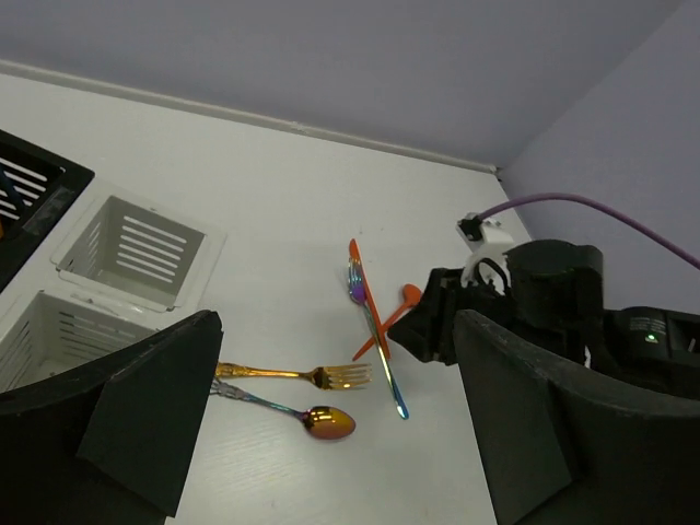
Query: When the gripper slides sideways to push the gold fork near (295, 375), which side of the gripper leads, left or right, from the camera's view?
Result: left
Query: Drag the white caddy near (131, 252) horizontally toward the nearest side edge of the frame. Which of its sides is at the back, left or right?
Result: right
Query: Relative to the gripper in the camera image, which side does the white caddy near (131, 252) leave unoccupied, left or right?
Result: right
